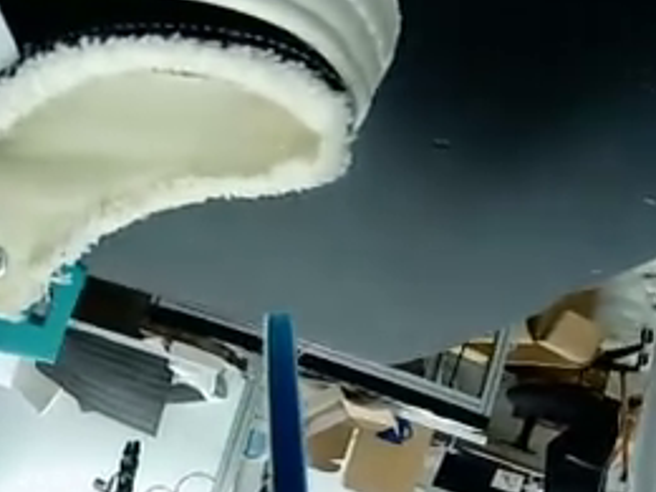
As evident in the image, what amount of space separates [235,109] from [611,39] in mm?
103

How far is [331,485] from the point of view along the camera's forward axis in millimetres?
2836

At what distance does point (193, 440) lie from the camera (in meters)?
3.047

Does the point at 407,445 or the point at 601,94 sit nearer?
the point at 601,94

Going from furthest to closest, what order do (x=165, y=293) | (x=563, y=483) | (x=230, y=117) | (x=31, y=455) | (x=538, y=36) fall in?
(x=31, y=455) > (x=563, y=483) > (x=165, y=293) > (x=230, y=117) > (x=538, y=36)

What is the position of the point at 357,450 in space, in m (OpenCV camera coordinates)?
(0.103, 0.681, 1.684)

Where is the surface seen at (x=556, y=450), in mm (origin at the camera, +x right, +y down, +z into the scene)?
(1067, 866, 2139)

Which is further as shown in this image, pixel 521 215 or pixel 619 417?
pixel 619 417

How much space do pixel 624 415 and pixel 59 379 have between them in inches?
129.06

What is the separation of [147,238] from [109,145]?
0.965 feet

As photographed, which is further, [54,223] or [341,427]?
[341,427]

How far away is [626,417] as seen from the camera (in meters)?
2.296

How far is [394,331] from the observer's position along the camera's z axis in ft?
1.603

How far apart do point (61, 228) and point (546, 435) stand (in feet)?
9.333

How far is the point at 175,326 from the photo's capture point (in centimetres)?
138.2

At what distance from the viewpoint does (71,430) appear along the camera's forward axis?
2977 millimetres

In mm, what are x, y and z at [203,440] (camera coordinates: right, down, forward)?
(-777, 1182, 3050)

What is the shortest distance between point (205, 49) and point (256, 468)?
1.680 m

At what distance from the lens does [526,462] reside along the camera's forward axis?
251.7 cm

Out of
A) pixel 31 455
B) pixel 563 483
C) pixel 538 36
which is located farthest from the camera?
pixel 31 455

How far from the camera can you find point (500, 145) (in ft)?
0.562

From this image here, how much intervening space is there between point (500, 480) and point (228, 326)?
2227 mm

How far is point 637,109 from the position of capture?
0.127 m
